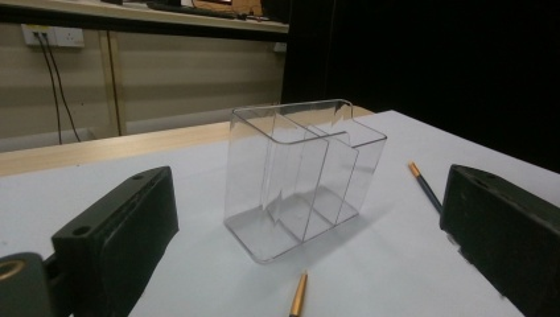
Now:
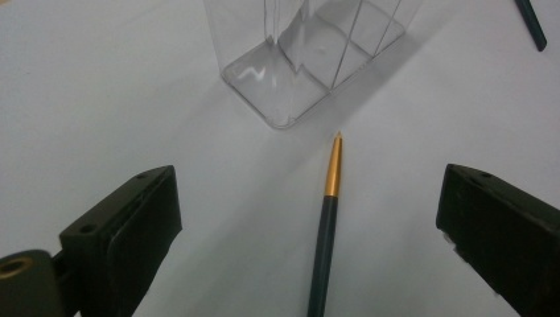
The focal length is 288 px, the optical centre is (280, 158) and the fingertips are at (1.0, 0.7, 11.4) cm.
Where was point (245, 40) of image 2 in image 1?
[245, 204]
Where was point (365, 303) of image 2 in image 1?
out of view
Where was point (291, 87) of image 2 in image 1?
[272, 235]
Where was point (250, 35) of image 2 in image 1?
[249, 201]
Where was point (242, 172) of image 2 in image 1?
[226, 290]
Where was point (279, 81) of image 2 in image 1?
[264, 230]
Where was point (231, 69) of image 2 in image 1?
[232, 219]
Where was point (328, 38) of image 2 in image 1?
[304, 210]
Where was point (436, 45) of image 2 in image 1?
[381, 225]
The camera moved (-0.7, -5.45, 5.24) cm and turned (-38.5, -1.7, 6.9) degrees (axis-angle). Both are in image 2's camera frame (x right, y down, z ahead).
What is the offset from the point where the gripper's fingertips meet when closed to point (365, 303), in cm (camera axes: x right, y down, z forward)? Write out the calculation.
In image 1: out of view, so can't triangulate
Depth ~ 13.1 cm
Right of the camera = (x - centre x) * depth / focal length = (365 - 280) * 13.1 / 288 = 3.9 cm
Down from the camera = (y - centre y) * depth / focal length = (303 - 158) * 13.1 / 288 = 6.6 cm
From the fingertips = (right, down, depth) - fingertips = (3.9, 6.6, 13.1) - (1.0, 0.7, 11.4) = (2.9, 5.9, 1.7) cm
Would closing now pinch that exact spot? no
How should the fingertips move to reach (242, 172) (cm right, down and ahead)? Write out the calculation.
In image 1: (226, 290)
Lens distortion: small
Without the rotation = (226, 290) rotated by (38.5, 1.7, -6.9) degrees = (242, 92)
Disparity in y = 92 - 172 = -80 px
Pixels from centre = 92 - 158 = -66 px
Depth = (focal length * move down - pixels from centre * move ahead) / disparity = (288 * (-5.45) - (-66) * 5.24) / (-80) = (-1569.6 - (-345.84)) / (-80) = -1223.76 / (-80) = 15.3 cm
Right of the camera = (x - centre x) * depth / focal length = (242 - 280) * 15.3 / 288 = -2.0 cm
Down from the camera = (y - centre y) * depth / focal length = (172 - 158) * 15.3 / 288 = 0.7 cm
From the fingertips = (right, down, depth) - fingertips = (-2.0, 0.7, 15.3) - (1.0, 0.7, 11.4) = (-3.0, 0.0, 3.9) cm
Would closing now pinch that exact spot? no
